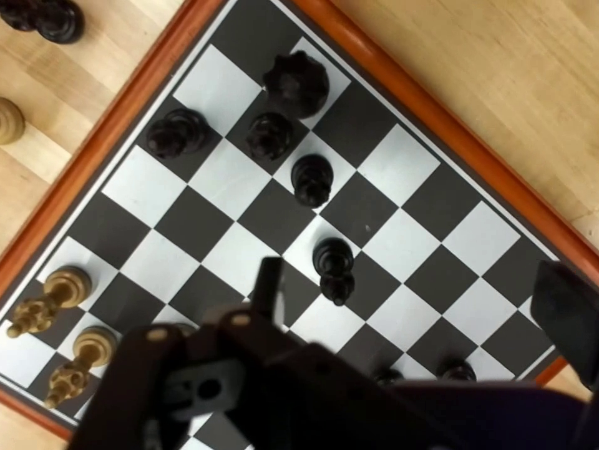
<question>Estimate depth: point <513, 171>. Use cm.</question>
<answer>Approximately 30.6 cm.</answer>
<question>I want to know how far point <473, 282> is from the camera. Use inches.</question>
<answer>Approximately 12.7 in.</answer>
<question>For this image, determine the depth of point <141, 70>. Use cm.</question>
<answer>Approximately 29.7 cm.</answer>
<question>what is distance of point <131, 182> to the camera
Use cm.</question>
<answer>Approximately 30.9 cm.</answer>
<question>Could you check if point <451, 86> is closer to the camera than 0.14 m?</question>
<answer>No.</answer>
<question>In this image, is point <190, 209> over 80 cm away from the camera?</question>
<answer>No.</answer>
